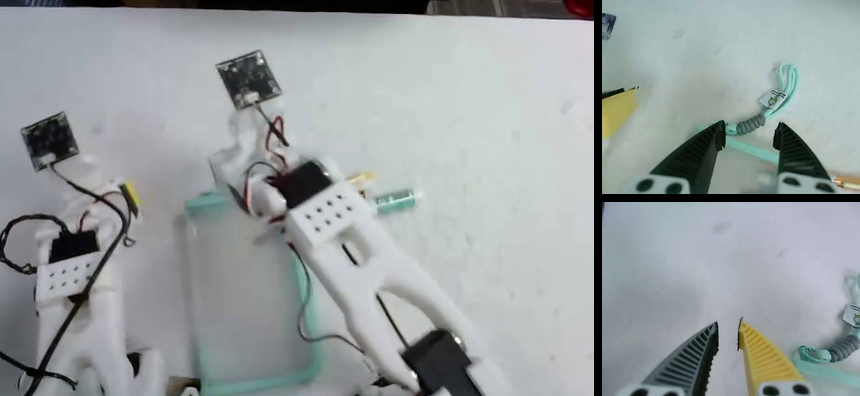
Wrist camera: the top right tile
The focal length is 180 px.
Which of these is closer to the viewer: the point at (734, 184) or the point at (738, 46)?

the point at (734, 184)

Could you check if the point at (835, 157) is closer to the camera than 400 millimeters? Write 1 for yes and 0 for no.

1

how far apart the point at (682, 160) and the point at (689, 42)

257 millimeters

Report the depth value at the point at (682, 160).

92 millimeters

